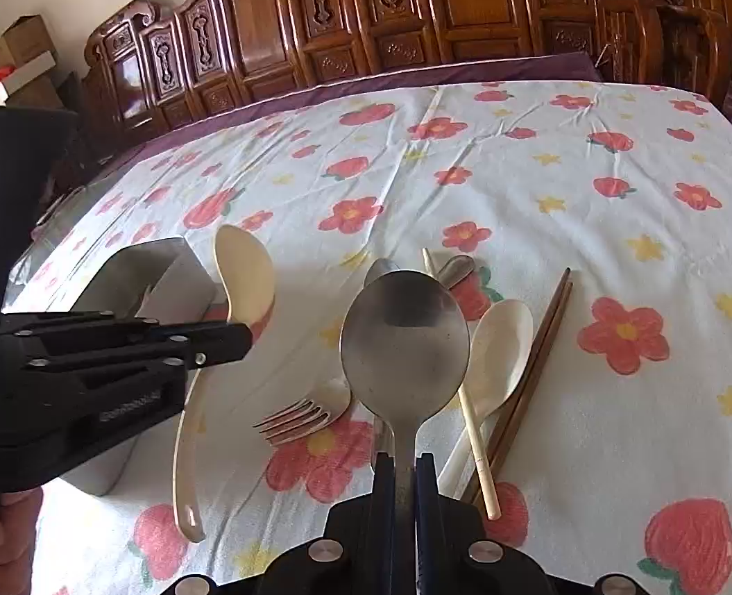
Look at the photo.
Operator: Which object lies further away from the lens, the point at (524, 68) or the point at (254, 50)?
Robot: The point at (254, 50).
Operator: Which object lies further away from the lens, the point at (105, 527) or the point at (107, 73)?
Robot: The point at (107, 73).
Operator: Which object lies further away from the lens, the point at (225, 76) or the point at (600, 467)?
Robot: The point at (225, 76).
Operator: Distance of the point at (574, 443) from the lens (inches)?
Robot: 6.9 inches.
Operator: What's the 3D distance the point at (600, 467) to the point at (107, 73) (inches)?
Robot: 85.2 inches.
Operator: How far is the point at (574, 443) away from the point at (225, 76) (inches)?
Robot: 62.7 inches.
